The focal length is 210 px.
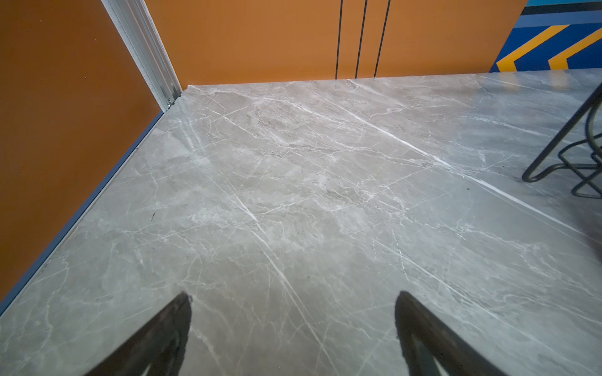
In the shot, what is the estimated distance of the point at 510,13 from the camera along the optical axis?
32.8cm

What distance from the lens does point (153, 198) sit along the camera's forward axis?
0.233m

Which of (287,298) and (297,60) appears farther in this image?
(297,60)

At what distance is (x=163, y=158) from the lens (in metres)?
0.275

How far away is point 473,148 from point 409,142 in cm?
7.0

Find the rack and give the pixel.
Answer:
[560, 137]

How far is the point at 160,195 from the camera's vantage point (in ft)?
0.775

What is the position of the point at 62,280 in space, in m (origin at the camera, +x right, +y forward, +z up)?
(-0.199, 0.181, -0.078)

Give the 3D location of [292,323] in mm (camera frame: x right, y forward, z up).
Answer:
(-1, 149, -92)

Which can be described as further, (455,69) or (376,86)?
(455,69)

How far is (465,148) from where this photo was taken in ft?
0.811

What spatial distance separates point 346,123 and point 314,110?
57mm

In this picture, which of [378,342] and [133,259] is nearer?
[378,342]

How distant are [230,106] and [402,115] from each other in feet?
0.872

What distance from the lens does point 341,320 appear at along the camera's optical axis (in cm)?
14.8

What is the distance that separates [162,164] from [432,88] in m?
0.417

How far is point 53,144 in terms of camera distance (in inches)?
9.99

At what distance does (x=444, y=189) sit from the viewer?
0.213 m
